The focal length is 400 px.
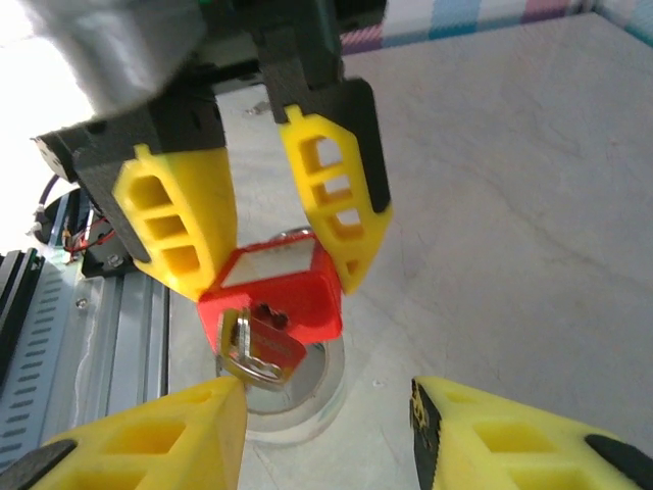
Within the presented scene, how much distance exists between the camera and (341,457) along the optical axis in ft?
0.917

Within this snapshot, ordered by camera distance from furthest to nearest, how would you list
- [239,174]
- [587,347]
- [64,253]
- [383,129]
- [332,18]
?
[383,129]
[239,174]
[64,253]
[587,347]
[332,18]

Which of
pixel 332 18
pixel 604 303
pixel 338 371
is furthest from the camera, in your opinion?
pixel 604 303

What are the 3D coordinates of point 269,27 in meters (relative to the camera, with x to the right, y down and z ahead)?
(-0.012, -0.051, 0.092)

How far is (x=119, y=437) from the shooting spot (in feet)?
0.220

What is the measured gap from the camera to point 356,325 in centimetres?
34.3

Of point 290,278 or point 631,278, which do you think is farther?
point 631,278

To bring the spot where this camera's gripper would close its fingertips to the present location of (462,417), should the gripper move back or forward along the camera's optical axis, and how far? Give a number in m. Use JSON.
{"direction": "back", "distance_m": 0.023}

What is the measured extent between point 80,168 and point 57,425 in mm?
287

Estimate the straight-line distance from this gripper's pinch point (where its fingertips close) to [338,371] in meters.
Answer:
0.184

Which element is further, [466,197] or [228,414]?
[466,197]

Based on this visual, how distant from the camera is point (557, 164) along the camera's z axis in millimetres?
448

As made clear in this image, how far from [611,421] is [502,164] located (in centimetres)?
27.7

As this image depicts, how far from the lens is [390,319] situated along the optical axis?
0.344 meters

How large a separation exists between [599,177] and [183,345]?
459mm

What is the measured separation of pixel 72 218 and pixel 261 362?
445 millimetres

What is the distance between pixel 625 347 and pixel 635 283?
6.8 centimetres

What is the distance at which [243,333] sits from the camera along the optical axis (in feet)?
0.321

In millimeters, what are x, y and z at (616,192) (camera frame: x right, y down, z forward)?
(310, -57, 416)

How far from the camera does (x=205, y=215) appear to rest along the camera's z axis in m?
0.122

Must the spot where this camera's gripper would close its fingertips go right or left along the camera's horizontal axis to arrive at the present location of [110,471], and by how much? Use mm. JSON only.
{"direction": "left", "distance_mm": 32}

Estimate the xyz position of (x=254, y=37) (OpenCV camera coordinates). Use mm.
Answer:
(-16, -49, 93)

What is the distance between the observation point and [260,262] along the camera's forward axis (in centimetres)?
12.7

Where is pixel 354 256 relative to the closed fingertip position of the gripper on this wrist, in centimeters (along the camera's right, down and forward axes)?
(0.9, -3.2, 3.2)

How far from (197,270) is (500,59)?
0.634 meters

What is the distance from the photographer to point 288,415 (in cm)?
25.4

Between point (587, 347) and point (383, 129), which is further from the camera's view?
point (383, 129)
